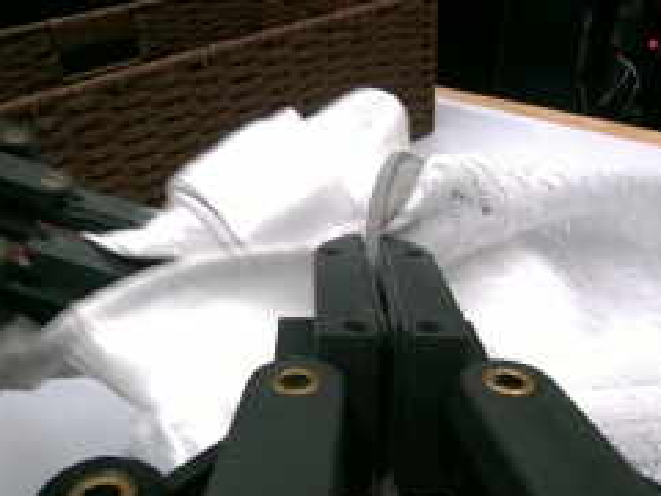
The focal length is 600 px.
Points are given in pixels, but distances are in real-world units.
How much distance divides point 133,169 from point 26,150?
212 mm

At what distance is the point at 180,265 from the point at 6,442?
0.686 feet

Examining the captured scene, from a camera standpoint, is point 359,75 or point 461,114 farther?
point 461,114

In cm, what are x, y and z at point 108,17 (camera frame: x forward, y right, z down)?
(56.9, -21.2, -21.9)

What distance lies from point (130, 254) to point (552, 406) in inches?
3.37

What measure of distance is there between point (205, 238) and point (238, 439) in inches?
3.09

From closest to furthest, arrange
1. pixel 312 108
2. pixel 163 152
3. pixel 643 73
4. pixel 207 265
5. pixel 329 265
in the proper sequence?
pixel 329 265 → pixel 207 265 → pixel 163 152 → pixel 312 108 → pixel 643 73

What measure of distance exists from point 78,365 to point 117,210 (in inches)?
1.50

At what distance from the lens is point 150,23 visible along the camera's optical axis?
595 millimetres

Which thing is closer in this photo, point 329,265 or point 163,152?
point 329,265

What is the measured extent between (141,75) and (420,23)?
0.753 feet

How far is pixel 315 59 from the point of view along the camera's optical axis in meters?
0.42

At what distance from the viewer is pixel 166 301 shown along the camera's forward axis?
0.12m

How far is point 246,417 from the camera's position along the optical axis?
64 millimetres

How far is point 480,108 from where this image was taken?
0.57 metres

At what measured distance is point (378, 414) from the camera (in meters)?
0.08

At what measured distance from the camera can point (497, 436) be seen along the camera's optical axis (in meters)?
0.06

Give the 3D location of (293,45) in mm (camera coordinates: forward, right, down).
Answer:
(403, -25, -135)

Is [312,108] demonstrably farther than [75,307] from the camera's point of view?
Yes

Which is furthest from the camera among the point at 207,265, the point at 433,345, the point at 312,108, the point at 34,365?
the point at 312,108

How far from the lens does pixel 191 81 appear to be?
1.200ft

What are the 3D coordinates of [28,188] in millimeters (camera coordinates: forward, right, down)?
(145, -74, -15)

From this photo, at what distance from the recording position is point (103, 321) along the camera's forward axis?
109 mm
